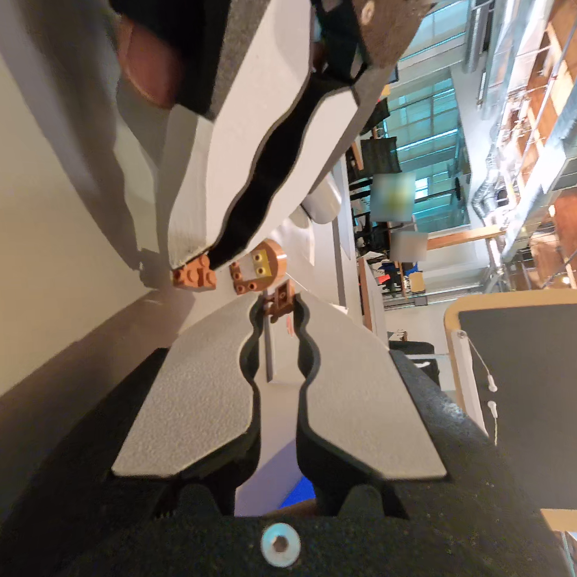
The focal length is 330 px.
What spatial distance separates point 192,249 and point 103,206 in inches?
1.56

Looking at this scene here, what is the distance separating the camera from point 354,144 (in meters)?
2.60

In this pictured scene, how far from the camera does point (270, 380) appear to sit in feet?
0.73

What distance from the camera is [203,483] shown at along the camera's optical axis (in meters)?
0.06

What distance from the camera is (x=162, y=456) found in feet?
0.20

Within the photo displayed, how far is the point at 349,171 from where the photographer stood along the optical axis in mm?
3122

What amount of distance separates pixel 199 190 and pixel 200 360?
0.05 meters

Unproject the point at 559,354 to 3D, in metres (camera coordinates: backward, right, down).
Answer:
(-0.500, 0.407, 0.102)

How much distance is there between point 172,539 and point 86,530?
0.65 inches

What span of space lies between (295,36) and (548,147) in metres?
5.17

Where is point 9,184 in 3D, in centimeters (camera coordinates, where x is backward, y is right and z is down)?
(-9.6, -8.1, -3.0)

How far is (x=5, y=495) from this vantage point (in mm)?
76

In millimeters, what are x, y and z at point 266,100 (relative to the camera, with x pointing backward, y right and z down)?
(-104, -7, -56)

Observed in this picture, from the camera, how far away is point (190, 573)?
42mm

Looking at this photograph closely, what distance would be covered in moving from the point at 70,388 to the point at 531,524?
11.9cm

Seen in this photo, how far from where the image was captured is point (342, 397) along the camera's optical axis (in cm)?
7.8

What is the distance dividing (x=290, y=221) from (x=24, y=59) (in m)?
0.23

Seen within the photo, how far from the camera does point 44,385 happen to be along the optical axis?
0.09m
